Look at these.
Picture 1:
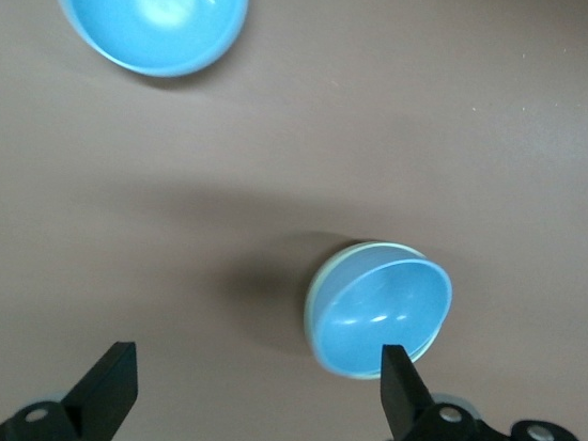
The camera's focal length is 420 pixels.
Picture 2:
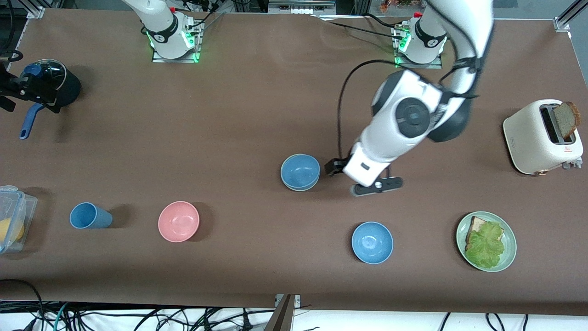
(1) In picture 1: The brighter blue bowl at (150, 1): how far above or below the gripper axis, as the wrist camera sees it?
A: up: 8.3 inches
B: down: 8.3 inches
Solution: A: up: 8.3 inches
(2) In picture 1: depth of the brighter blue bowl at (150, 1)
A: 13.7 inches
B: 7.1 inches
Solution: A: 13.7 inches
